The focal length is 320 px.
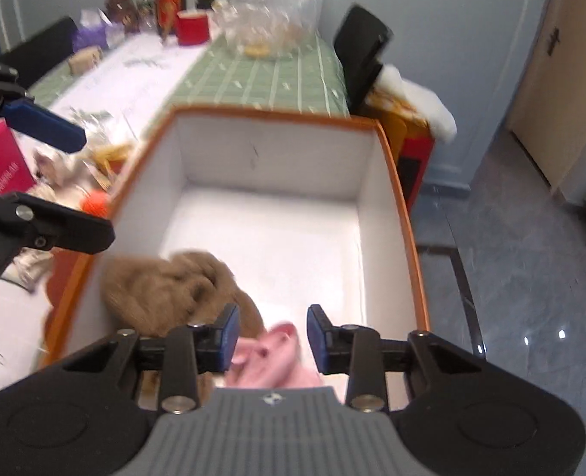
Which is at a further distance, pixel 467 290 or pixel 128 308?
pixel 467 290

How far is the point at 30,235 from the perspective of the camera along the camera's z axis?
85 millimetres

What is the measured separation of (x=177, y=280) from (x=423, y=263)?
1.212 metres

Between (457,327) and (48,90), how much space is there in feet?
4.966

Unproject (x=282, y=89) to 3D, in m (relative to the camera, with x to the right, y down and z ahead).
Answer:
(-0.017, -0.280, 0.565)

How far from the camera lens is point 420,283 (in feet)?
0.607

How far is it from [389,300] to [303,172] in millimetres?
183

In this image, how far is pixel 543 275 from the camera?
50.37 inches

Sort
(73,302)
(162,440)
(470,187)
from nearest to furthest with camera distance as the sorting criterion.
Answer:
1. (162,440)
2. (73,302)
3. (470,187)

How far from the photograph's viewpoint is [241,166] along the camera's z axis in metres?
0.353

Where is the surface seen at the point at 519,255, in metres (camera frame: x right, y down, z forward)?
(1.156, 0.092, 1.344)

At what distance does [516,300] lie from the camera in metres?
1.177

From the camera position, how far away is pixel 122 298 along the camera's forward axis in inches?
7.80

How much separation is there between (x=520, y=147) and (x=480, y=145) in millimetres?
1312

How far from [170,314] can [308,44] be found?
81.7cm

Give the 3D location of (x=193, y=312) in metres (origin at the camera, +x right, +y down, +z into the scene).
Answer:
(-0.073, 0.056, 0.227)

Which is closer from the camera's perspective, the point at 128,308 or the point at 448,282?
the point at 128,308

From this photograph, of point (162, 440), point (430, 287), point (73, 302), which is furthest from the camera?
point (430, 287)

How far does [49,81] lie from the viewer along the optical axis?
0.601 metres

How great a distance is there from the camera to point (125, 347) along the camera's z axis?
0.077m

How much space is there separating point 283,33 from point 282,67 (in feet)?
0.263

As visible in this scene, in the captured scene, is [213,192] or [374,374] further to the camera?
[213,192]

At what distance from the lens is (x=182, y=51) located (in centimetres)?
69.1
